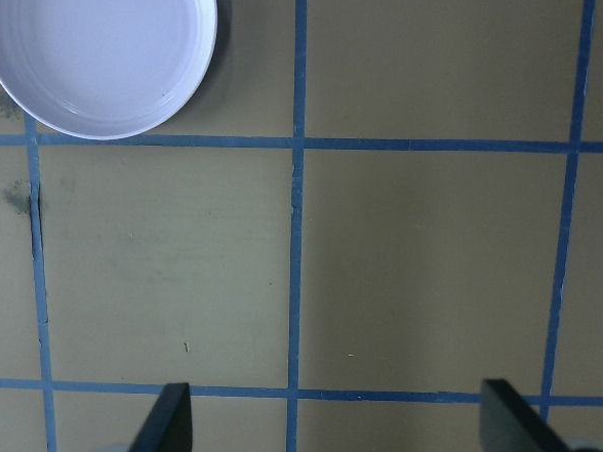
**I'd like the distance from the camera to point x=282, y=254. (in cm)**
I'd estimate 43 centimetres.

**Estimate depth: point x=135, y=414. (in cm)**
Roughly 47 centimetres.

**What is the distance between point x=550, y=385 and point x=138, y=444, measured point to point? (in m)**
It comes to 0.45 metres.

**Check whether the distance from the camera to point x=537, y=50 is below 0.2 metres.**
No

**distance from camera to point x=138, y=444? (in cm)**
Point x=138, y=444 sits about 11 centimetres away.

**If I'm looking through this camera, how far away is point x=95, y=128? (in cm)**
Around 40 centimetres.

